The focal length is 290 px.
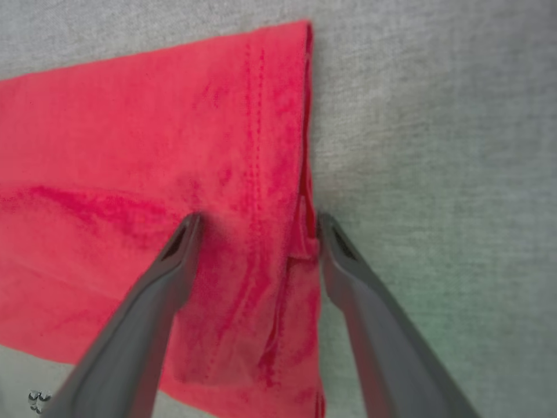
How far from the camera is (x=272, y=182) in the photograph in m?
0.093

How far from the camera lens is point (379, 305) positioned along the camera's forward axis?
7.2 centimetres

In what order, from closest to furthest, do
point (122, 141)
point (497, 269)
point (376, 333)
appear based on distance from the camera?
1. point (376, 333)
2. point (497, 269)
3. point (122, 141)

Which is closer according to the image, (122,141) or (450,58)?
(450,58)

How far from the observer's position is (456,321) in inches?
3.70

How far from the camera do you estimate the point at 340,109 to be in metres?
0.090

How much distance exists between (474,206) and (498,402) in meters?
0.067

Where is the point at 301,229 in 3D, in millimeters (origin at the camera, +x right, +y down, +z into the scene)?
(8, 6, 94)

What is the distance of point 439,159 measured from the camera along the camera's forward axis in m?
0.086

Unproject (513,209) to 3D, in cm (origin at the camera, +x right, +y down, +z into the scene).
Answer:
(6.6, 0.0, 8.4)

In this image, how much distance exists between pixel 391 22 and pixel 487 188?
0.180 ft

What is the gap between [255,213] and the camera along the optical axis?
96mm

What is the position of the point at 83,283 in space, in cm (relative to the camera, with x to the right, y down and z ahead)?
(-8.8, 3.4, 12.1)

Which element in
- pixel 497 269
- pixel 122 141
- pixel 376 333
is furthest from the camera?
pixel 122 141

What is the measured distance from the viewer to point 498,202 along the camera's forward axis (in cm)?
8.4

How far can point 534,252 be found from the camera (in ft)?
0.277

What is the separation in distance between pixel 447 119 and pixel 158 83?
96 mm

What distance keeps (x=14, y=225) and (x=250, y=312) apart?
12.3cm

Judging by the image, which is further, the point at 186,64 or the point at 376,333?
the point at 186,64

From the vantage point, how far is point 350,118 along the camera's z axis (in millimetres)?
90

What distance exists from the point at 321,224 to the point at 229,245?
0.109 feet

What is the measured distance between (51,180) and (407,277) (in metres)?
0.152
